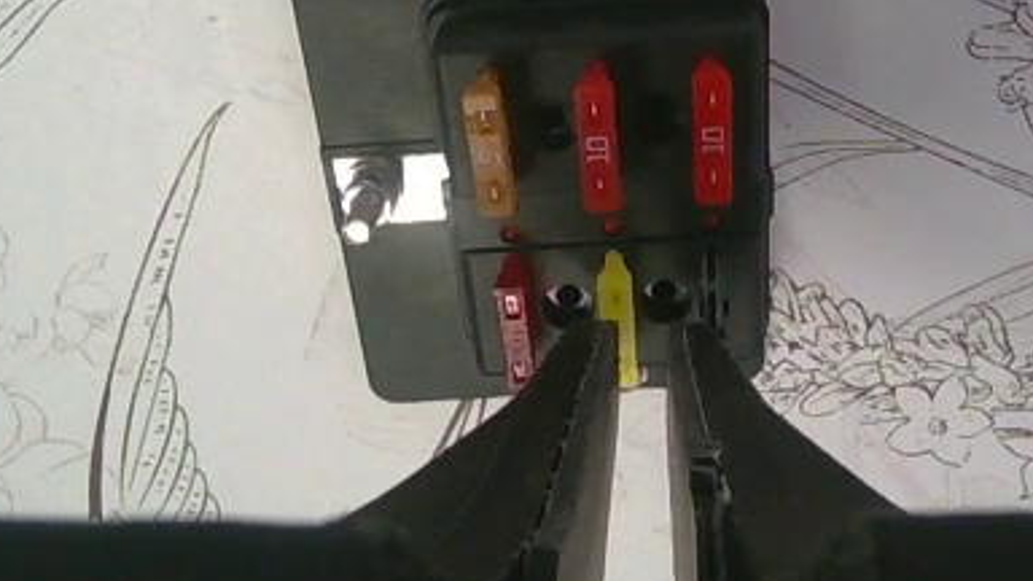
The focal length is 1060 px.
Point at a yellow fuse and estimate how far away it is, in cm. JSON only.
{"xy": [482, 100], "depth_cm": 14.5}
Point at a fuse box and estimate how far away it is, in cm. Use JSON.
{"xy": [536, 76], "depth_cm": 15.0}
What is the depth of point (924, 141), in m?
0.177
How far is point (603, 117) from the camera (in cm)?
14.8
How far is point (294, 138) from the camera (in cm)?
17.2
